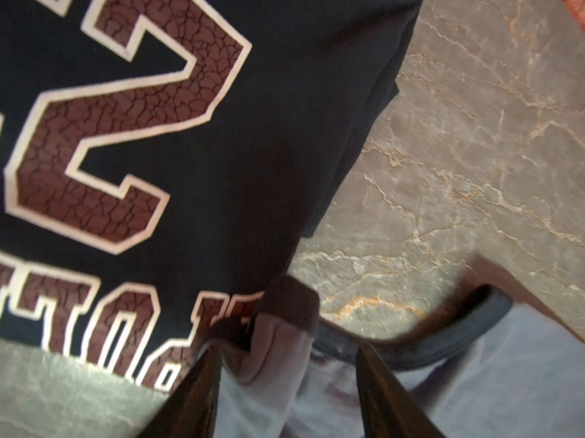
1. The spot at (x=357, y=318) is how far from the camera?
6.7 inches
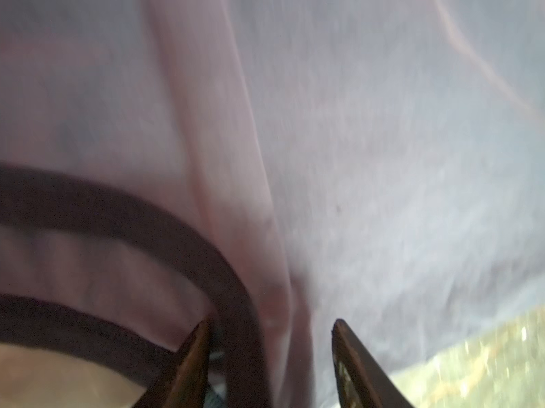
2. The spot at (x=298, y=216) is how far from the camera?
4.0 inches
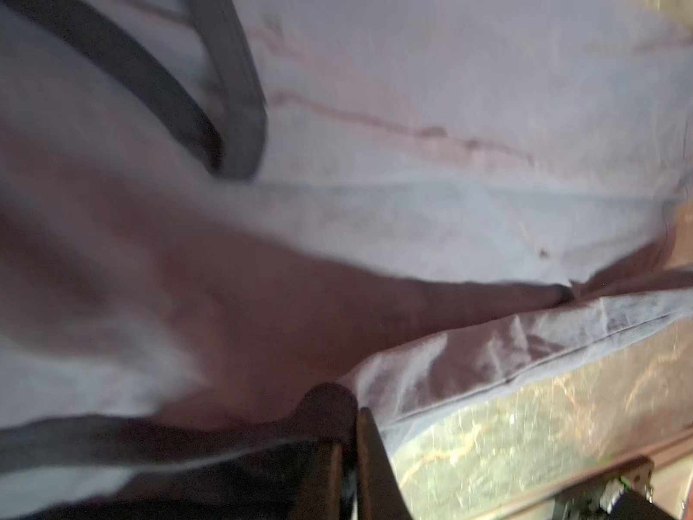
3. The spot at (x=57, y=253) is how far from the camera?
4.5 inches
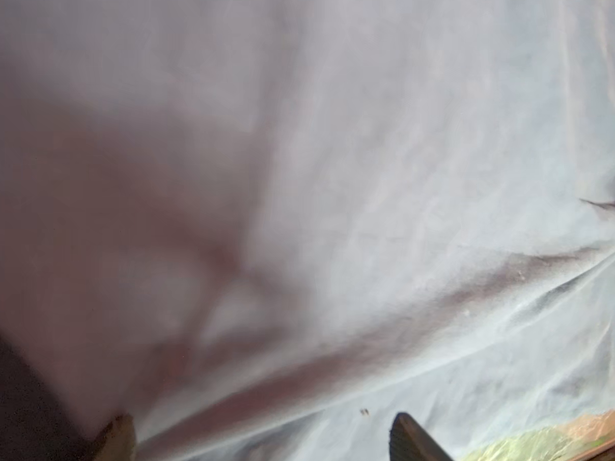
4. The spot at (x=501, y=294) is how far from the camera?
6.8 inches
